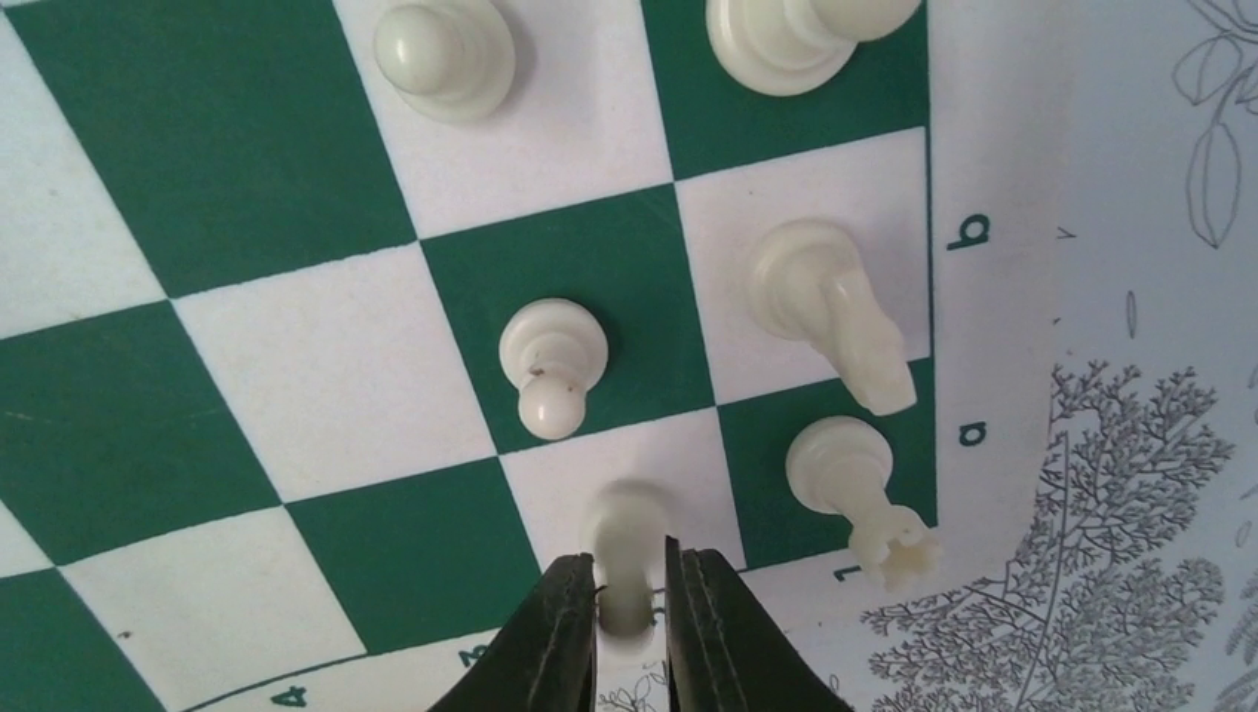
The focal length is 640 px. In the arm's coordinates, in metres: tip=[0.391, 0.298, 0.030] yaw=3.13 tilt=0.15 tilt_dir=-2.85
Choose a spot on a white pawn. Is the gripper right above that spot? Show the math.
White pawn: at (552, 344)
Where the gripper would land: (642, 578)
Offset right in the image ≈ -0.011 m
Offset up in the image ≈ 0.036 m
Image right, in the arm's axes = (cos(yaw), sin(yaw)) = (cos(3.13), sin(3.13)) = (-1.000, 0.012)
Image up, in the arm's axes = (-sin(yaw), cos(yaw)) = (-0.012, -1.000)
Move = offset right × image right + offset up × image up = -0.011 × (-1.000, 0.012) + 0.036 × (-0.012, -1.000) = (0.011, -0.036) m
Target = tip + move = (0.391, 0.298) + (0.011, -0.036) = (0.402, 0.262) m
Length of the move = √(0.011² + (-0.036)²) = 0.038 m
Lined up (within 0.02 m)? 0.038 ≥ 0.02, so no
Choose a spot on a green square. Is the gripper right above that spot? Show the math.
Green square: at (591, 252)
Where the gripper would land: (642, 578)
Offset right in the image ≈ -0.006 m
Offset up in the image ≈ 0.047 m
Image right, in the arm's axes = (cos(yaw), sin(yaw)) = (cos(3.13), sin(3.13)) = (-1.000, 0.012)
Image up, in the arm's axes = (-sin(yaw), cos(yaw)) = (-0.012, -1.000)
Move = offset right × image right + offset up × image up = -0.006 × (-1.000, 0.012) + 0.047 × (-0.012, -1.000) = (0.005, -0.047) m
Target = tip + move = (0.391, 0.298) + (0.005, -0.047) = (0.396, 0.251) m
Length of the move = √(0.005² + (-0.047)²) = 0.047 m
Lined up (within 0.02 m)? 0.047 ≥ 0.02, so no
